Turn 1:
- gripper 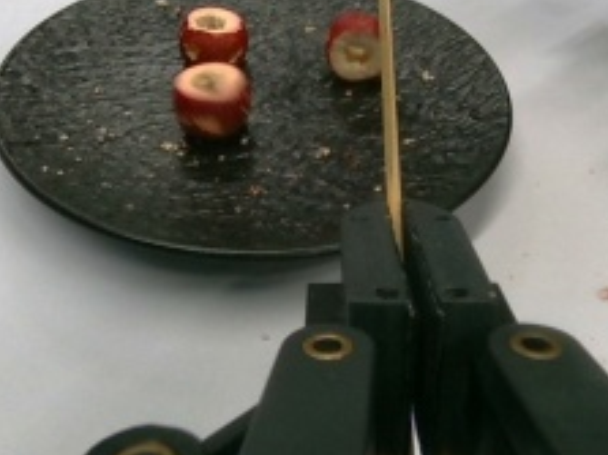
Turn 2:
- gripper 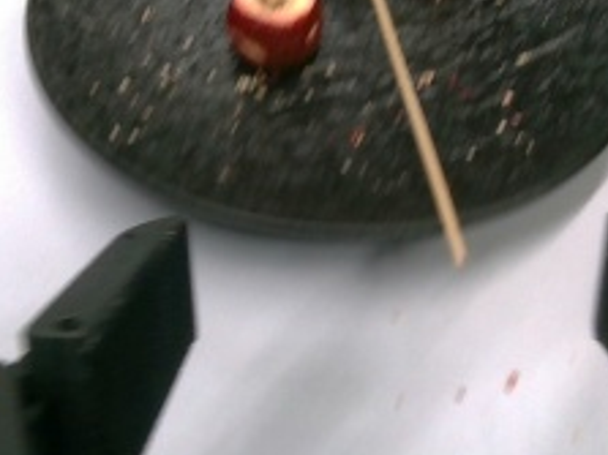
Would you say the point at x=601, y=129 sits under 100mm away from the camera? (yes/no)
No

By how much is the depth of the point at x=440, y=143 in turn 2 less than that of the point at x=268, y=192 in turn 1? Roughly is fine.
36mm

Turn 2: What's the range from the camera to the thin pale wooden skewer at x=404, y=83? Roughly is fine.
193mm

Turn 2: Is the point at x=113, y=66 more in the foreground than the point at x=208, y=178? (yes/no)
No

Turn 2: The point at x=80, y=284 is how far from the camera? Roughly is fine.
77mm

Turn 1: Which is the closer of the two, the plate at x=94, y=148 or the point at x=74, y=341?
The point at x=74, y=341

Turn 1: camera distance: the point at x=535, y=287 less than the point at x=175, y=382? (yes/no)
No

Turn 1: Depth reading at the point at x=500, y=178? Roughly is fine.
243mm

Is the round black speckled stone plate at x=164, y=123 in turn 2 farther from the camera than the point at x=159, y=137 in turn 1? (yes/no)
No

